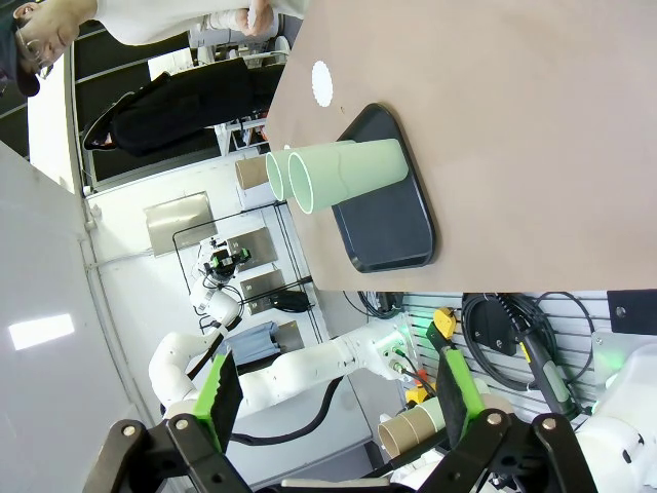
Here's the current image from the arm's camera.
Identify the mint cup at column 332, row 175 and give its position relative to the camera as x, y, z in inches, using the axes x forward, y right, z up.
18.7, 0.1, 4.1
